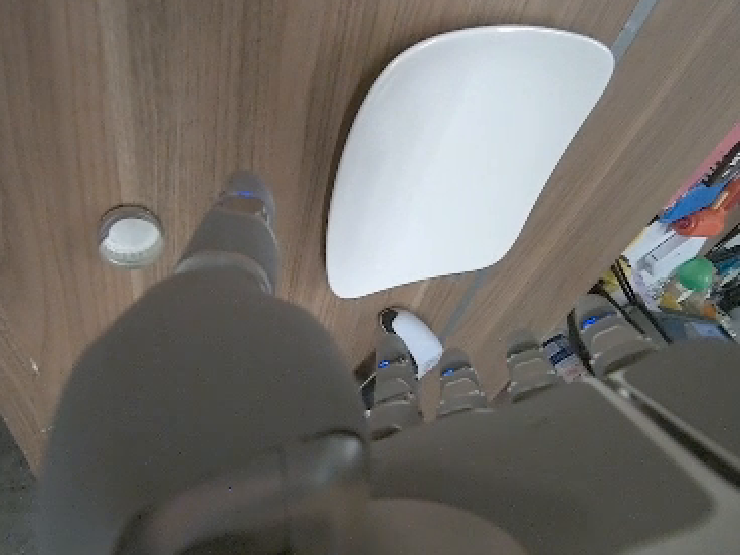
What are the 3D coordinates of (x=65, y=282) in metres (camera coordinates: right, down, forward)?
(-0.201, 0.003, 0.278)

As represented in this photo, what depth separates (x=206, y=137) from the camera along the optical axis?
0.847ft

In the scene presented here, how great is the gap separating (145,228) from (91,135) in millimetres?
55

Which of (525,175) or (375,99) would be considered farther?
(525,175)

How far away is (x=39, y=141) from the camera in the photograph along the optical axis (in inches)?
8.55

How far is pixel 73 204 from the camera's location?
0.246 metres

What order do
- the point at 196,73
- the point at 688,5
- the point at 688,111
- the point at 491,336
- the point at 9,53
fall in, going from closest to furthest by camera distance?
the point at 9,53, the point at 196,73, the point at 688,5, the point at 688,111, the point at 491,336

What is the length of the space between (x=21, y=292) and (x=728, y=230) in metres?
1.460

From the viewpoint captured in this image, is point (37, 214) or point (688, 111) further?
point (688, 111)

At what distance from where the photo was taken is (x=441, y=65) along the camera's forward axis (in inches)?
11.13

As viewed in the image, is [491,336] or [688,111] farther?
[491,336]

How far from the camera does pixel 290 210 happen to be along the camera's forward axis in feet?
1.069

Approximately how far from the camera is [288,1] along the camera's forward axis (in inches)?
9.12

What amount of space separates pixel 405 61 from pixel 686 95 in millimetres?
342

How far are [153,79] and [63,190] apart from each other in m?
0.079

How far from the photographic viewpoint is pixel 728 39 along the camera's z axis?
424 millimetres

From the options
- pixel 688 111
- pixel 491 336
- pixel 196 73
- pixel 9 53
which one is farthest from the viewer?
pixel 491 336

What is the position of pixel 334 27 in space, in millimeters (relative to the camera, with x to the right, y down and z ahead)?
(-20, -126, 251)

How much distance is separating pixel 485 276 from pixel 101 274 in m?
0.394

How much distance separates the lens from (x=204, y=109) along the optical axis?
24.7 cm

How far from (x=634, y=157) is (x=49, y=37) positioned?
20.12 inches

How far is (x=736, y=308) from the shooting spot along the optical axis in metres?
1.877

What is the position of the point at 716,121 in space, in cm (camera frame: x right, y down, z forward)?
(36.3, -15.0, 51.4)
